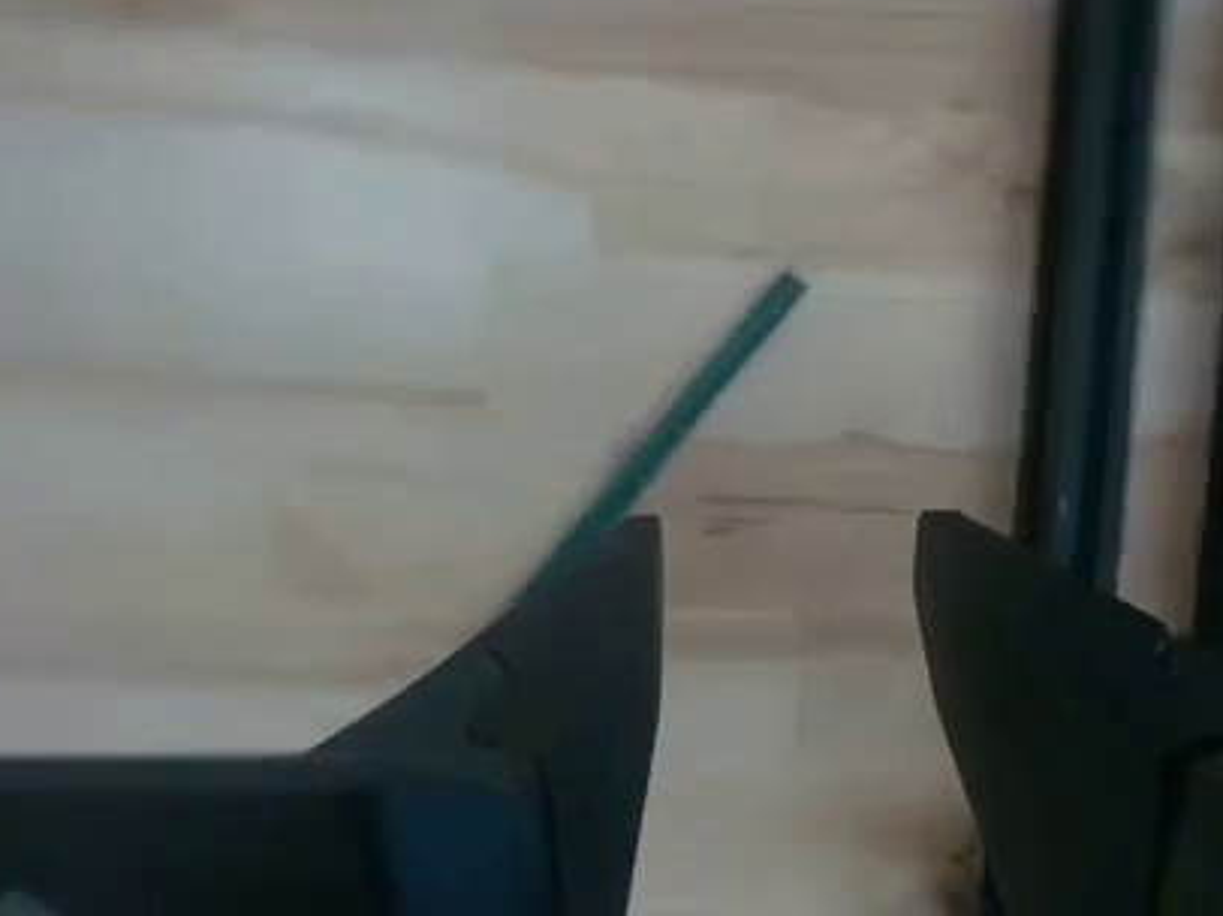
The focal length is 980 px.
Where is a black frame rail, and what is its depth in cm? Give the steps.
Location: (1104, 224)
Endpoints: (1040, 205), (1145, 213)
Size in the image = √((1145 - 1040)² + (213 - 205)²) = 105 px
Actual size ≈ 2.6 cm
Distance = focal length × actual size / size in the image = 980 × 2.6 / 105 = 24.3 cm
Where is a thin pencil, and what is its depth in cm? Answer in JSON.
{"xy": [697, 402], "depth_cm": 24.9}
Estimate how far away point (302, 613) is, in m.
0.240
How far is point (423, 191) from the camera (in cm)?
23.7
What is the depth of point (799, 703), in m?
0.258
